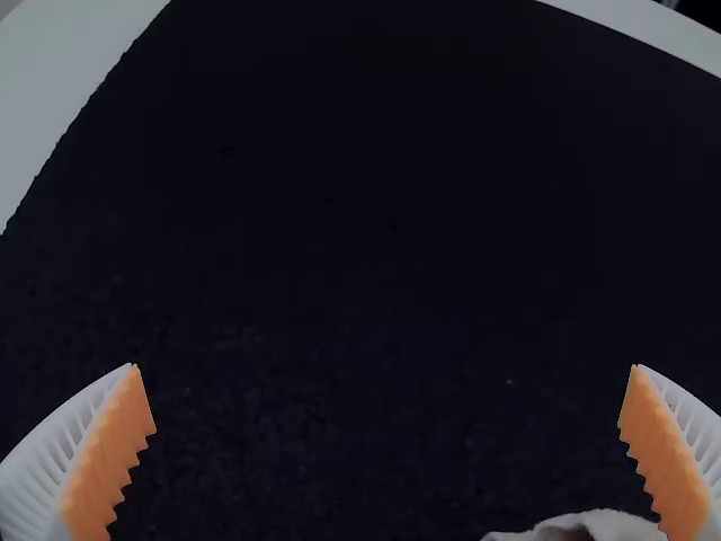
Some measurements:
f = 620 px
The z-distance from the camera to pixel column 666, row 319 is 0.40 m.
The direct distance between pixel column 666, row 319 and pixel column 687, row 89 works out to 0.41 m.
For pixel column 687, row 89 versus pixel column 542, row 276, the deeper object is pixel column 687, row 89.
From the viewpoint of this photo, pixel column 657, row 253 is 0.44 m away.
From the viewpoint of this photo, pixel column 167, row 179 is 0.37 m away.
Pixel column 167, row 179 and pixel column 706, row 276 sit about 0.41 m from each other.
